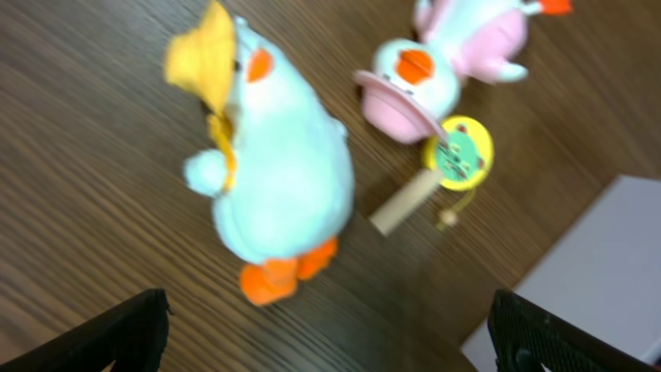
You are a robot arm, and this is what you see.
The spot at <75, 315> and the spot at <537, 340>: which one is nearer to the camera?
spot at <537, 340>
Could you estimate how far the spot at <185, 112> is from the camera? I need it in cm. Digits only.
20.1
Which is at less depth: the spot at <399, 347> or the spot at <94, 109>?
spot at <94, 109>
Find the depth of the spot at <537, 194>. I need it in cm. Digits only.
25.5
